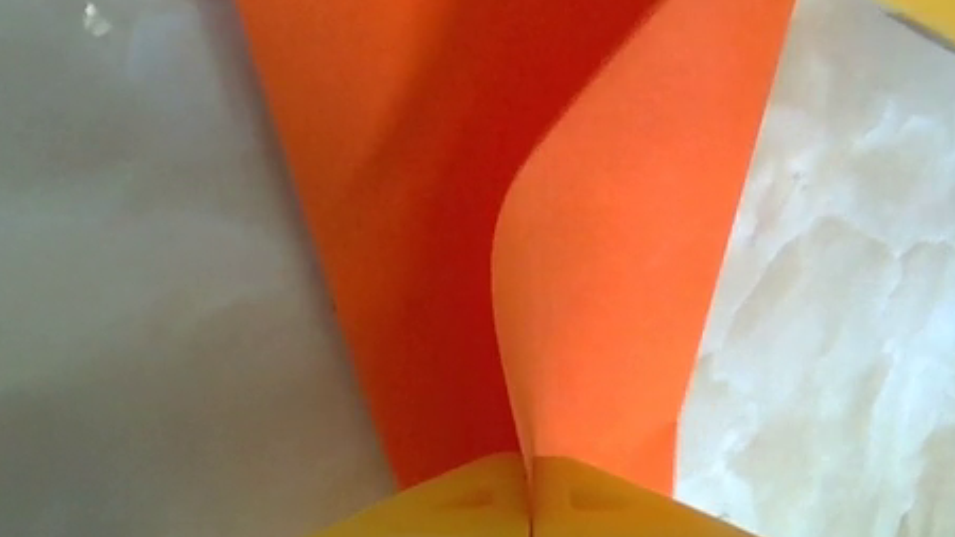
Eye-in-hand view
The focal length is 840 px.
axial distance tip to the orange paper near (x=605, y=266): 2.2 centimeters
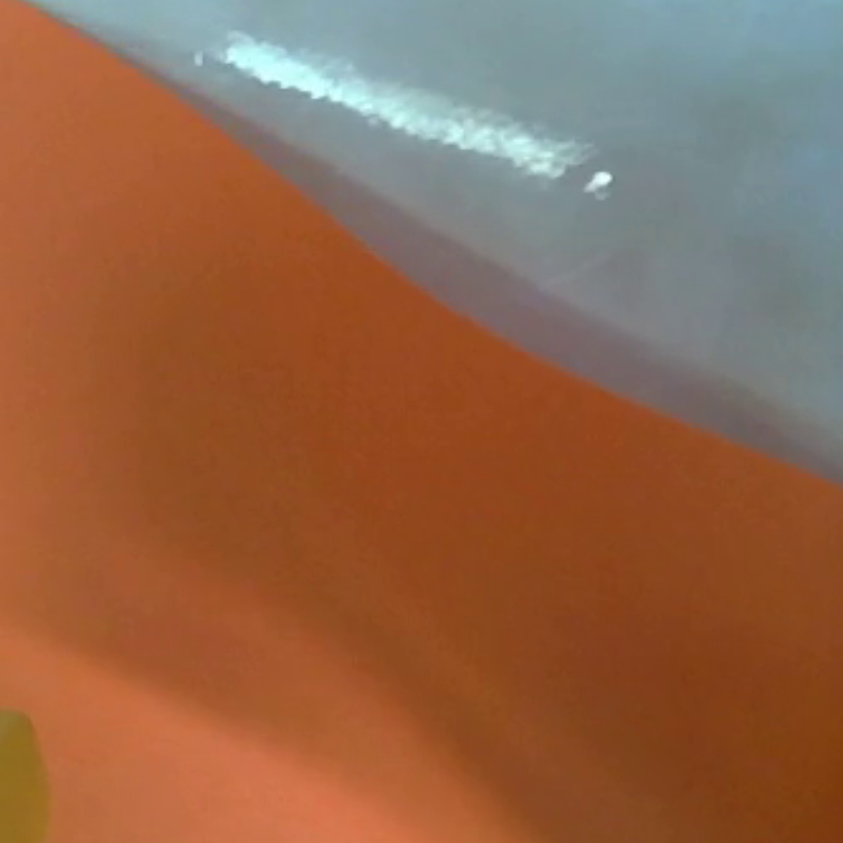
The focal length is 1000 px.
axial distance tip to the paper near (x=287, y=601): 1.7 centimeters
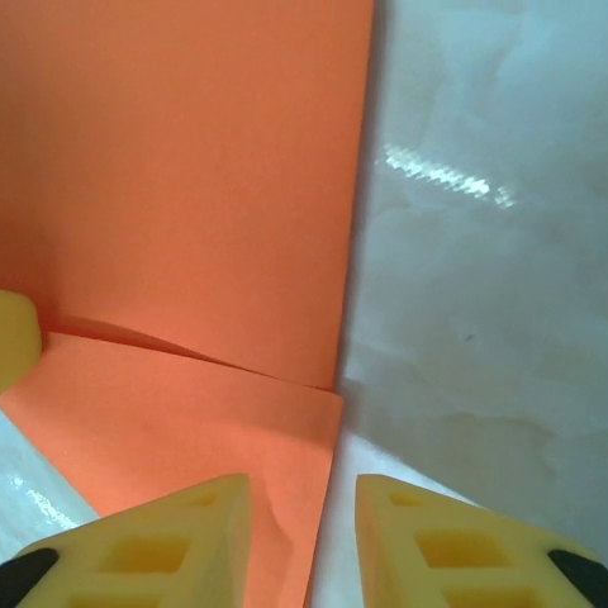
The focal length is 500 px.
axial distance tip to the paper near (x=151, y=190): 4.4 centimeters
